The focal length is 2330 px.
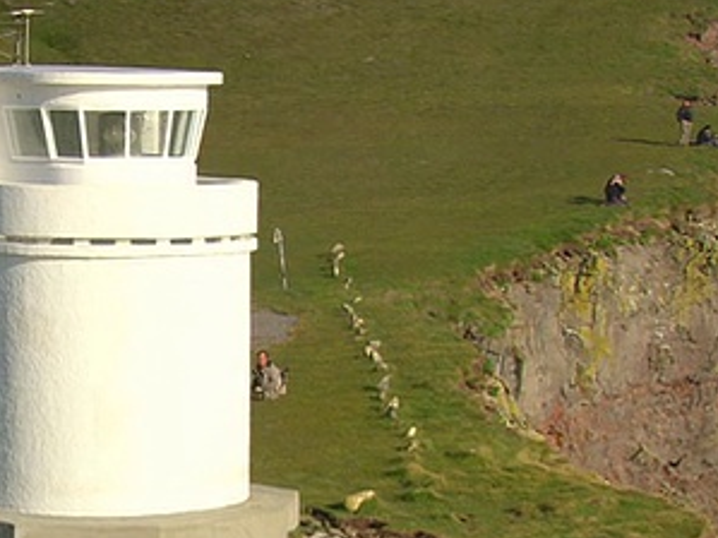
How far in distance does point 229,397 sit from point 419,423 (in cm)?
876

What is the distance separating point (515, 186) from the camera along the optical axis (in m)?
68.3

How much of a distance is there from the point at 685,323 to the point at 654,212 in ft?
15.1

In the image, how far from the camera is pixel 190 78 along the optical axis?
3104 centimetres

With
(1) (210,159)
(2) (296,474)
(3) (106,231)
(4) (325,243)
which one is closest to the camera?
(3) (106,231)

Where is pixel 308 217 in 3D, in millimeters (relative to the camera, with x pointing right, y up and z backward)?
(-1438, 1472, -66375)

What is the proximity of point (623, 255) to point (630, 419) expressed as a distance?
4.23 m

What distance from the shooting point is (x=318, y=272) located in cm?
5584

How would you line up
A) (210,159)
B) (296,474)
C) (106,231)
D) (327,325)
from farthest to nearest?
1. (210,159)
2. (327,325)
3. (296,474)
4. (106,231)

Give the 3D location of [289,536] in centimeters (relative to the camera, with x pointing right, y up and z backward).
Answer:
(-97, -372, -3235)

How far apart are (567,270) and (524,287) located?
1443 millimetres

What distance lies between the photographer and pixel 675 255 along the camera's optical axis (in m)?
57.0

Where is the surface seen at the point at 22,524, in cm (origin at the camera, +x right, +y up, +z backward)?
(-436, -332, -3016)

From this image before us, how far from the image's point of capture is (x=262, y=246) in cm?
6127

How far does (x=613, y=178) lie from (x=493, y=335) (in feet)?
50.4

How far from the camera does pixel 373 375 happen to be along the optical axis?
43.7 metres

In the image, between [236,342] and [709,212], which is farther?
[709,212]

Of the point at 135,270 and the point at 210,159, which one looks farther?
the point at 210,159

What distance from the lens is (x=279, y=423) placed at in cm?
4004

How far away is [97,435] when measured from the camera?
3049 centimetres

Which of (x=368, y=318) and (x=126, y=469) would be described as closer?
(x=126, y=469)

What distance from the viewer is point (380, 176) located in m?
73.8

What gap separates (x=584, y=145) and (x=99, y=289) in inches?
1850
